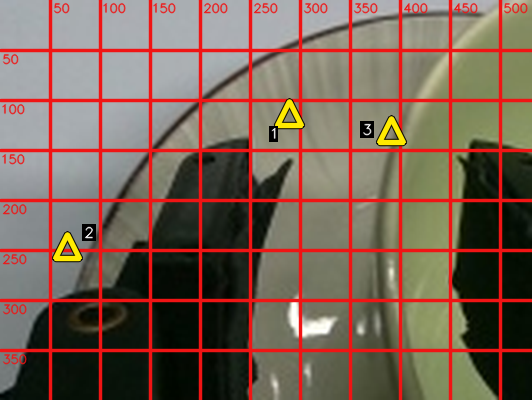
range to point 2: 163 millimetres
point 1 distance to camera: 160 millimetres
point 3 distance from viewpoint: 173 millimetres
